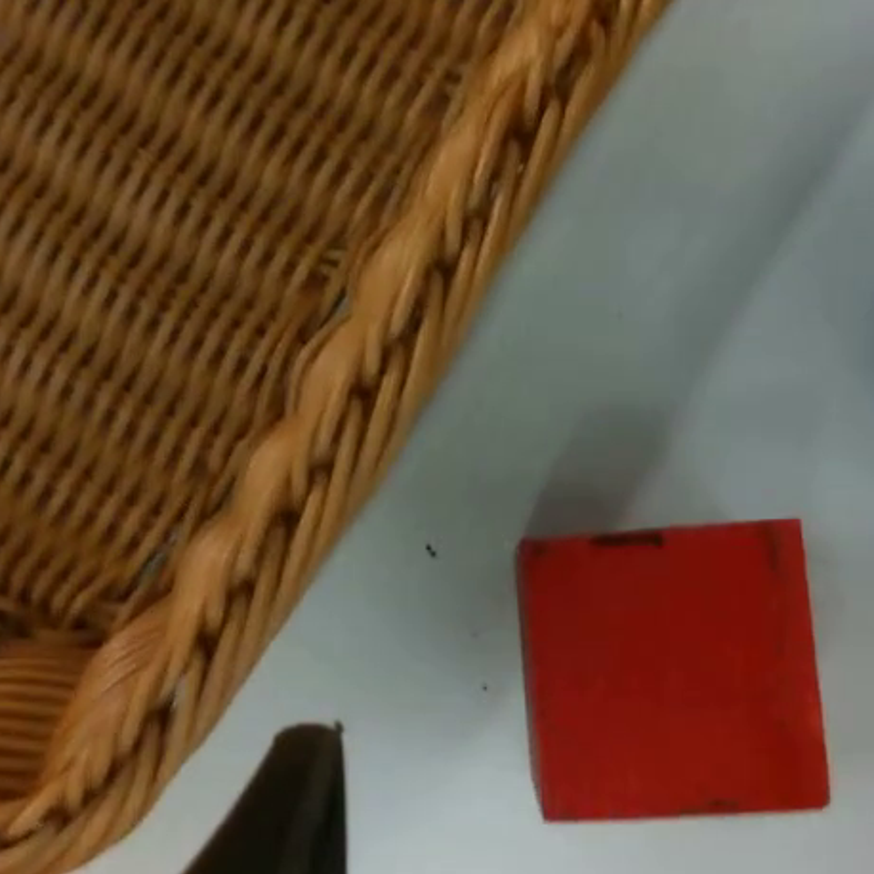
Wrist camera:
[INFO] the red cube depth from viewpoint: 198 millimeters.
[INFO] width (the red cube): 49 millimeters.
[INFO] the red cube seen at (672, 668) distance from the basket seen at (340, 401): 72 millimeters.
